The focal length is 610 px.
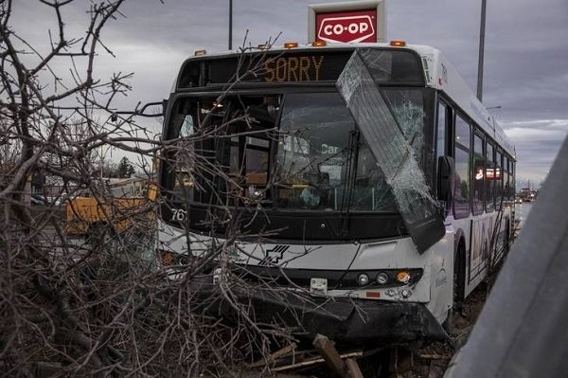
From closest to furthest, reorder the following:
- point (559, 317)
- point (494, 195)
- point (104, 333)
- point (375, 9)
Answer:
point (559, 317) < point (104, 333) < point (375, 9) < point (494, 195)

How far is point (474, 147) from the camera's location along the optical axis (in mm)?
8703

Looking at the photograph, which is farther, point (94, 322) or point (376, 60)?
point (376, 60)

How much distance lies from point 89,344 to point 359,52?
3.65 metres

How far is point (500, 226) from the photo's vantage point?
1242 cm

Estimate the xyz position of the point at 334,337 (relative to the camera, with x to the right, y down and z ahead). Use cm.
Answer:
(42, 122, 502)

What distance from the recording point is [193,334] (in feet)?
10.2

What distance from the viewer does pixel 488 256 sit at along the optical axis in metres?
10.8

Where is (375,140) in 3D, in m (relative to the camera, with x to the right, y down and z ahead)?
(0.80, -0.42, 5.36)

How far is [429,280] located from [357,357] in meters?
0.93

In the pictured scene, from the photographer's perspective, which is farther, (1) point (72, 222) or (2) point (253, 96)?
(2) point (253, 96)

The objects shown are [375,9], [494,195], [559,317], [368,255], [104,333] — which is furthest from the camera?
[494,195]

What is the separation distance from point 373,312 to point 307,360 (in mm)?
734

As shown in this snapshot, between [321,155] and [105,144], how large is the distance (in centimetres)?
289

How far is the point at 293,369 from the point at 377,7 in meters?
5.67

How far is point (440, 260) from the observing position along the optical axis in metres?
5.88

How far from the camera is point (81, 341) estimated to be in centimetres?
309

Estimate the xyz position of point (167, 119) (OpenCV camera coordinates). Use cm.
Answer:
(-117, -69, 611)

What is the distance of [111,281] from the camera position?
3.21 m

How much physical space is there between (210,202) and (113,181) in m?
1.39

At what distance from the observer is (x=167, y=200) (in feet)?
10.9

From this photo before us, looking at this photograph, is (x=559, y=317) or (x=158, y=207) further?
(x=158, y=207)

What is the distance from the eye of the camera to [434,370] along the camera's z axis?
215 inches
